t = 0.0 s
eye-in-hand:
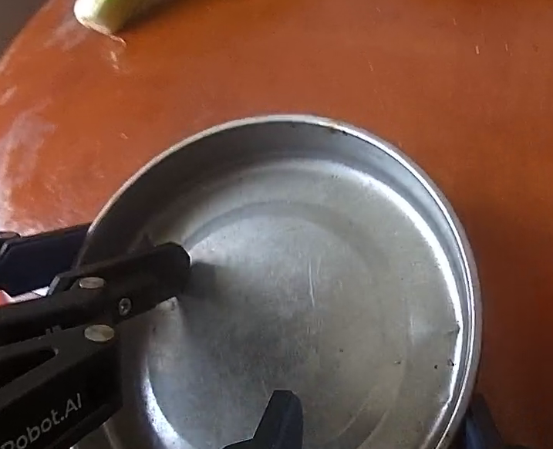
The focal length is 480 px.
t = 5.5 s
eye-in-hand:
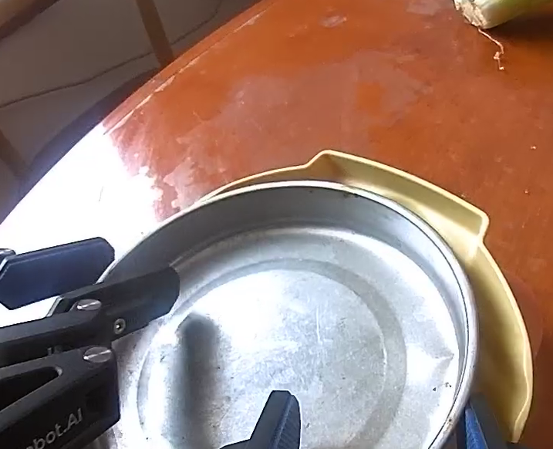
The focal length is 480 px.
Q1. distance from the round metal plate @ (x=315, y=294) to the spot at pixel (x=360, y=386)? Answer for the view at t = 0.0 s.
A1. Looks like 3.3 centimeters.

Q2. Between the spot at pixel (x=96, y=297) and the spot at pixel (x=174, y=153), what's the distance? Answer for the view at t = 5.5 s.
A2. Just about 15.8 centimeters.

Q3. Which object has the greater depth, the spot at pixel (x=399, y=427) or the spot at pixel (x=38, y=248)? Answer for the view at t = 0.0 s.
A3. It's the spot at pixel (x=38, y=248).

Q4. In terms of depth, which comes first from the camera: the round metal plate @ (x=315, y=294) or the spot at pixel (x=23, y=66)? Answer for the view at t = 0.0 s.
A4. The round metal plate @ (x=315, y=294) is nearer the lens.

